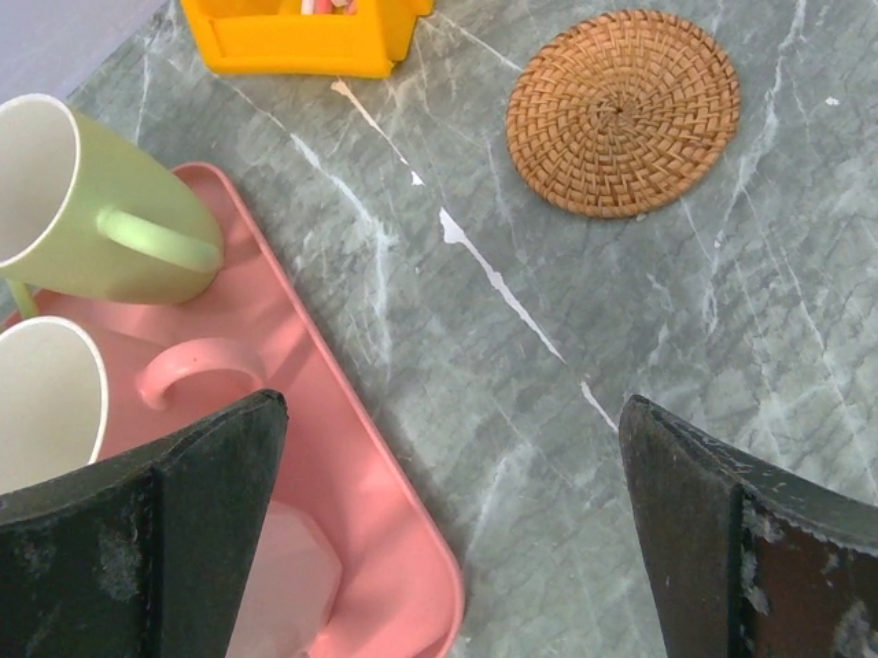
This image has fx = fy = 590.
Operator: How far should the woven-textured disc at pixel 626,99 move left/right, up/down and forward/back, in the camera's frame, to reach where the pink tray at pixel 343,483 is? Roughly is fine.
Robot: Left 13 cm, down 18 cm, forward 0 cm
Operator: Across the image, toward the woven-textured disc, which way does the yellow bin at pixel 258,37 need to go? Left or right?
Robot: Right
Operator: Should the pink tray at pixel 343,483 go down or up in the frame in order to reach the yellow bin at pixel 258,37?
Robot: Up
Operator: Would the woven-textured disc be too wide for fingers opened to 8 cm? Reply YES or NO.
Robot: YES
